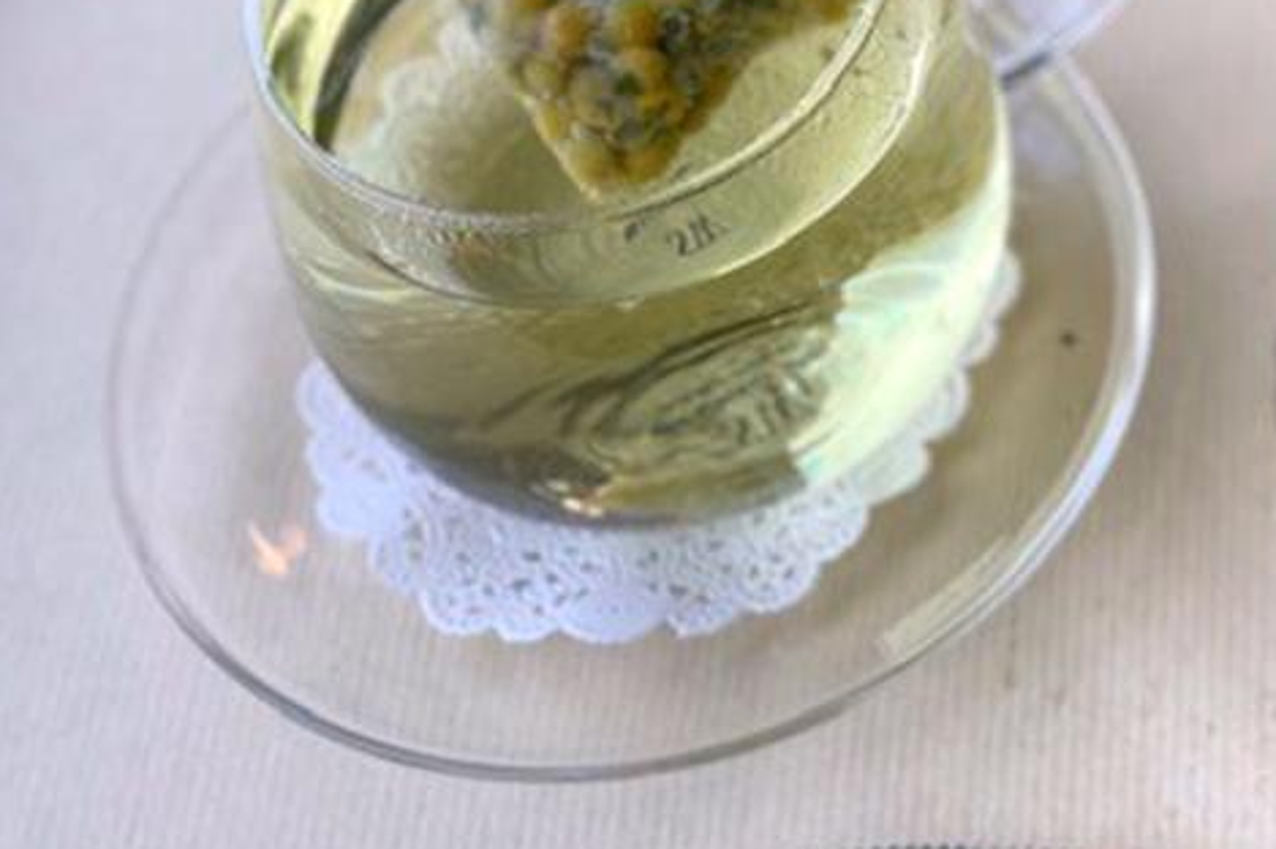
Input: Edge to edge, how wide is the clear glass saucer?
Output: 5.2 in
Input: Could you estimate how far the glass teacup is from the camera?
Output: 20.8 in
